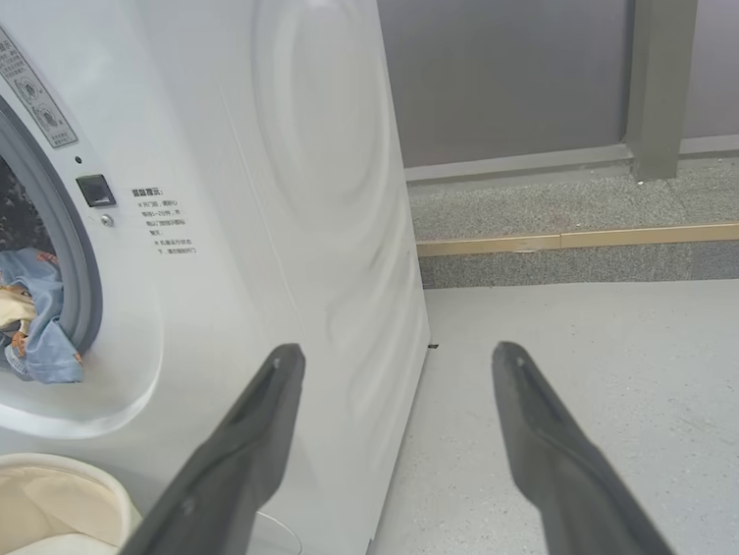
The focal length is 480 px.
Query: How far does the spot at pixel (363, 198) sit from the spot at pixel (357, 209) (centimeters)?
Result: 2.4 cm.
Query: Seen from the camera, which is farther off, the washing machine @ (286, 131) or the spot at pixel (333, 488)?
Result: The spot at pixel (333, 488).
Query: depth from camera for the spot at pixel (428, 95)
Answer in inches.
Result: 43.4 in.
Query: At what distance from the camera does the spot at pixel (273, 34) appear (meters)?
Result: 0.382 m.
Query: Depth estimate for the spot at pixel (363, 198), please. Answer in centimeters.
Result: 55.4 cm.
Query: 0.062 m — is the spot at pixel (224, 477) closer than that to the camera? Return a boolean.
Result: False
